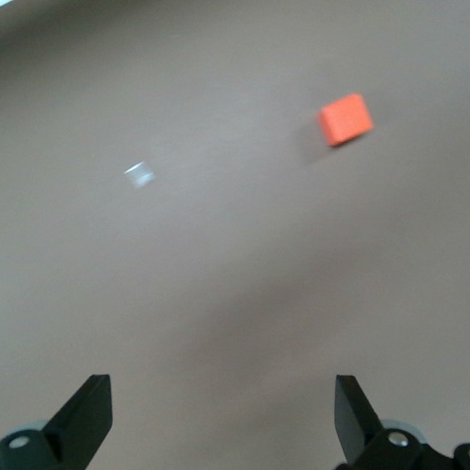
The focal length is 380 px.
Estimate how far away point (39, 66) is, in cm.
51.3
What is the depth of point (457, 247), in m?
0.568
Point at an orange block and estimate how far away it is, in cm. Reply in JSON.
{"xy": [345, 119], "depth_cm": 49.4}
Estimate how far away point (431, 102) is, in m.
0.542
